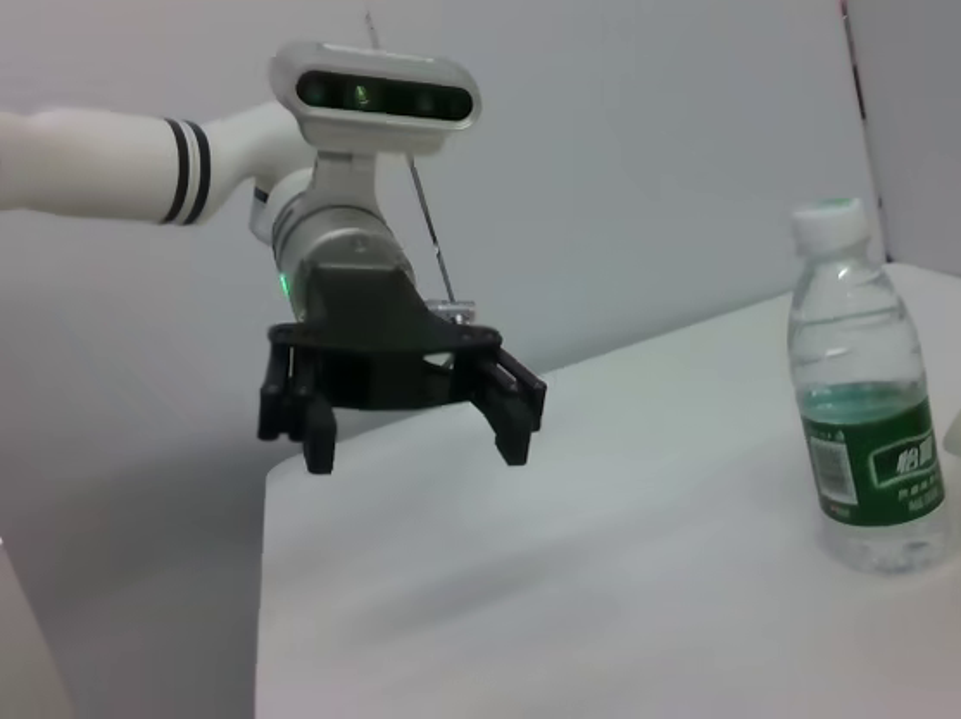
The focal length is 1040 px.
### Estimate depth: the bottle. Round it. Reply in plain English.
Estimated at 19 inches.

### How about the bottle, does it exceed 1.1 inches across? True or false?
true

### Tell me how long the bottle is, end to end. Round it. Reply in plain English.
My estimate is 7 inches.

